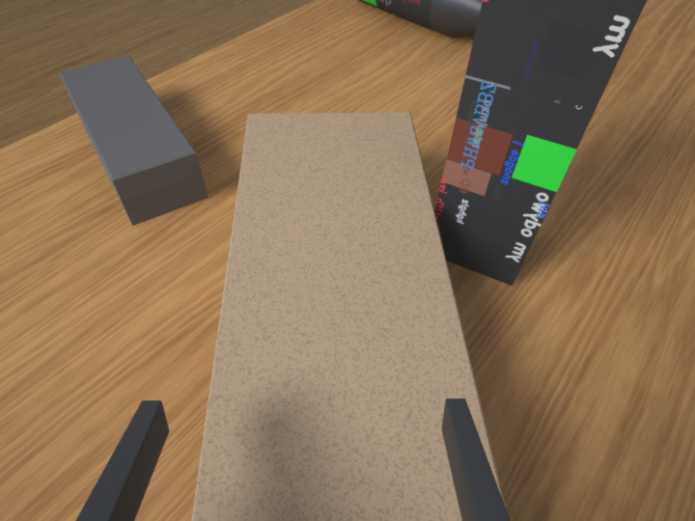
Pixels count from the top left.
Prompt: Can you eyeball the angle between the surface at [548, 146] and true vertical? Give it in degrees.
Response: Roughly 0°

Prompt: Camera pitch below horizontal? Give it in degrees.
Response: Roughly 50°

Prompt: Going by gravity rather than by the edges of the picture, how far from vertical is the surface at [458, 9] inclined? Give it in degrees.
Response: Roughly 13°

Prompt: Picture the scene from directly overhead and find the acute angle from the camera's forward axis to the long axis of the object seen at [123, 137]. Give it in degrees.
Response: Roughly 34°

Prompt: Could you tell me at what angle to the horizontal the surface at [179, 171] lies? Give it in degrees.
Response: Roughly 90°

